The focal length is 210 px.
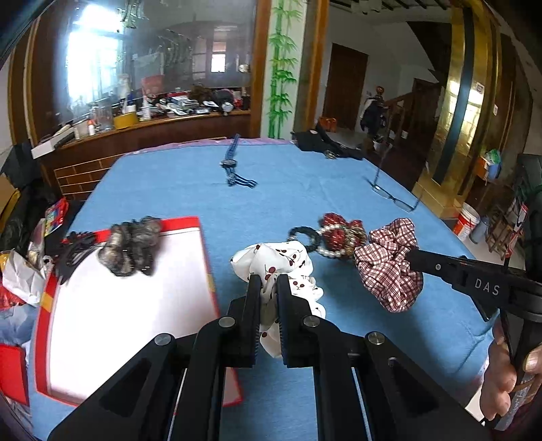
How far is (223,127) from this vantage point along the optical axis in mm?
779

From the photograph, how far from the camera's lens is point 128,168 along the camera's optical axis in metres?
0.501

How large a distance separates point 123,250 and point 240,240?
0.178 metres

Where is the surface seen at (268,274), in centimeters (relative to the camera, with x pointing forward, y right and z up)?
(12.6, 0.0, -2.9)

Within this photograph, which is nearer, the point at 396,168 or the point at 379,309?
the point at 379,309

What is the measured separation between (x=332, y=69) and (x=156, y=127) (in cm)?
443.6

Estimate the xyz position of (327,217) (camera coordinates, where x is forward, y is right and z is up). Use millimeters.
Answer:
(352, 102, 16)

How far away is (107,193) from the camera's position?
395 mm

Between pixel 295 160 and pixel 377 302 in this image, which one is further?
pixel 295 160

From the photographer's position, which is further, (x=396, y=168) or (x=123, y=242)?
(x=396, y=168)

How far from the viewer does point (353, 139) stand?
377.0 centimetres

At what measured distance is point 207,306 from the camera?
22.4 cm

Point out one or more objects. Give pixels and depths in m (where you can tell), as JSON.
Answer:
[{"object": "blue watch", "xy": [232, 164], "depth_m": 0.515}, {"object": "dark grey scrunchie", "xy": [130, 246], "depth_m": 0.224}, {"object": "black hair clip", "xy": [76, 253]}, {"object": "red-rimmed white tray", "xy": [136, 305], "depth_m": 0.205}, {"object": "black hair tie", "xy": [303, 234]}, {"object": "white cherry-print scrunchie", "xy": [281, 261], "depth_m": 0.134}]

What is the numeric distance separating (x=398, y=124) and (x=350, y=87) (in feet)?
6.356

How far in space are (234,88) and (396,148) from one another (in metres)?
2.691

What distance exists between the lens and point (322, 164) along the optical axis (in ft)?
1.973

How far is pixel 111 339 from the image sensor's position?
0.163 metres

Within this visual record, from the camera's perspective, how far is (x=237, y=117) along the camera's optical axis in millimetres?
774
